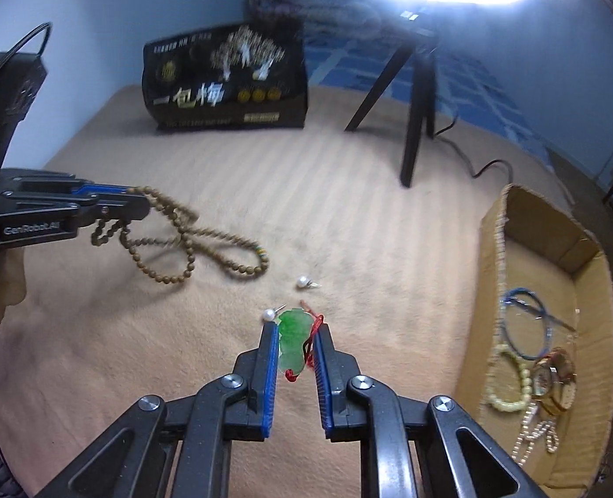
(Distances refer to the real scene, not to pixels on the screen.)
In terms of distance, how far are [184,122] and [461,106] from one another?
1.798ft

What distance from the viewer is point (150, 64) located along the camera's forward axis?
0.273 meters

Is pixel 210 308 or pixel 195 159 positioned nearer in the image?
pixel 210 308

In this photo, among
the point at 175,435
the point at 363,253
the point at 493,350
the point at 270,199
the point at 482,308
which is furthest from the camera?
the point at 270,199

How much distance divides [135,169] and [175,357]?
0.880ft

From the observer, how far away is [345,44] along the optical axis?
70.2 centimetres

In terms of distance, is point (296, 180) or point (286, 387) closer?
point (286, 387)

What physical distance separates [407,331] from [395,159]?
0.216 m

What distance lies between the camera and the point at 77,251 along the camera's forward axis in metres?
0.231

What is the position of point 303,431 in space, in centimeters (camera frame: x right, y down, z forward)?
(-0.1, 12.2, 15.1)

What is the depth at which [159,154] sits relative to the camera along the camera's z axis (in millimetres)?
322

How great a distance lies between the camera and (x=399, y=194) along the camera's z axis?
0.276 meters

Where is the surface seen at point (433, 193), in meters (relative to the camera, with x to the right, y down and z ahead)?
(0.144, -0.063, 0.279)

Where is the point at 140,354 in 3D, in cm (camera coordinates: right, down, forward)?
(-13.3, 8.4, 17.5)

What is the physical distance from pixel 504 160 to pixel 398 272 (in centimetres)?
31.3

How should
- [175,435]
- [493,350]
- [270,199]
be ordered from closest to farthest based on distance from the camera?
[175,435]
[493,350]
[270,199]

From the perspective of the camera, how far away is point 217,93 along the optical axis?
0.303 metres

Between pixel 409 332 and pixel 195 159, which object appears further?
pixel 195 159

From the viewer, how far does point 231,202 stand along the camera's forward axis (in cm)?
26.5

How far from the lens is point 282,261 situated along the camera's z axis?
0.742 feet

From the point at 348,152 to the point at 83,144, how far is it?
0.501 metres

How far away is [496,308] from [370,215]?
15.0cm

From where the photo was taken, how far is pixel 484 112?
0.466 metres
